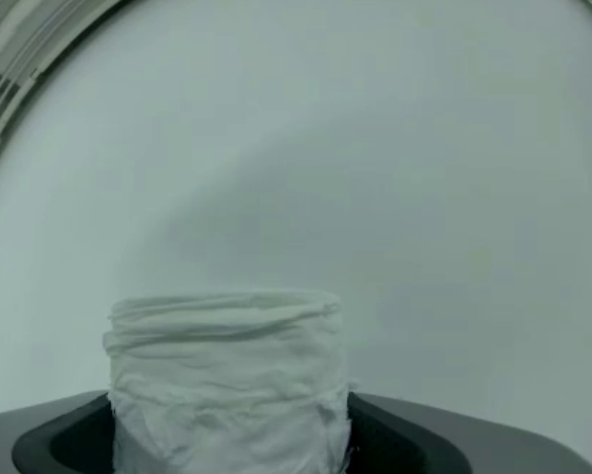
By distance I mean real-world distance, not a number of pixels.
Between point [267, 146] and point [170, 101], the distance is 0.180 meters.
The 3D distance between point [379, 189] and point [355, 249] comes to 0.064 meters.
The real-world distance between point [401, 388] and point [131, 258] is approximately 0.317 meters.
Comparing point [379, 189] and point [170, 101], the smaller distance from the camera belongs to point [379, 189].
